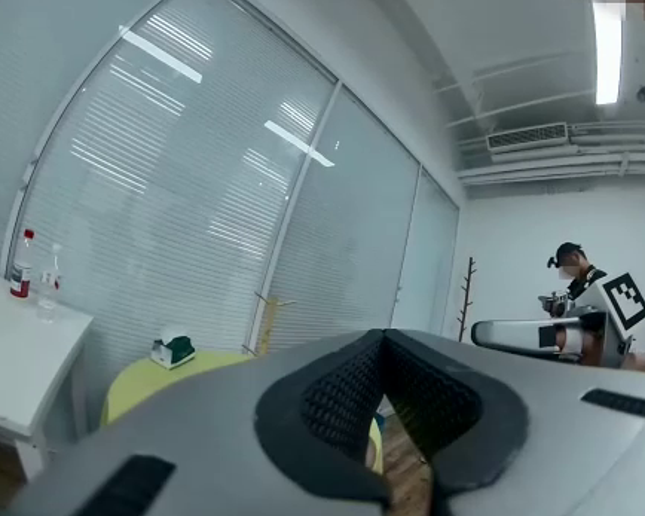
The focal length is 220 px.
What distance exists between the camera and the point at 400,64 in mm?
1466

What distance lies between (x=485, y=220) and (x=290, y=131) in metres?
2.435

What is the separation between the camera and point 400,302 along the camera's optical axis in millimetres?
1774

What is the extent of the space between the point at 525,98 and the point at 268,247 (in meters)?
2.807

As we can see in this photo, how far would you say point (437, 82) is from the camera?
5.707ft

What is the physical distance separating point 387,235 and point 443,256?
1019 mm

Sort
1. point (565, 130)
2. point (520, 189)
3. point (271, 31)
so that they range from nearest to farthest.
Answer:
point (271, 31)
point (565, 130)
point (520, 189)

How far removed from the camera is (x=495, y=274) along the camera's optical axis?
81.07 inches

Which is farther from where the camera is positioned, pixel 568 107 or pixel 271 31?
pixel 568 107

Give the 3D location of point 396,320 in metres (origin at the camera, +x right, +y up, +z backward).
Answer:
(0.579, -0.525, -1.759)

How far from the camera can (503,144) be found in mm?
1619

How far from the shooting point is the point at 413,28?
4.280ft

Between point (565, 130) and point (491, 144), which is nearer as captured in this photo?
point (565, 130)

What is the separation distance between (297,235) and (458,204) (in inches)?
83.29

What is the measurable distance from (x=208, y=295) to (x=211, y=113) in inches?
30.61

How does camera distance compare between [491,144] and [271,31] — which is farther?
[491,144]

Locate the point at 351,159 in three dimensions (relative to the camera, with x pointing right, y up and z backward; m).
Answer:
(0.167, 0.626, -1.340)

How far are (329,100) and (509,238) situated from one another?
2.410m

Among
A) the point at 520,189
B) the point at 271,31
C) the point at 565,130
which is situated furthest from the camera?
the point at 520,189

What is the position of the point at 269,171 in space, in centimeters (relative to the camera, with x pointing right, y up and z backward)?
(-27.2, 41.4, -107.0)

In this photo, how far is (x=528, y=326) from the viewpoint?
14.6cm

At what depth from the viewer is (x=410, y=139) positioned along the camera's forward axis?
5.378ft

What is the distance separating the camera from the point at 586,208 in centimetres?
137.8
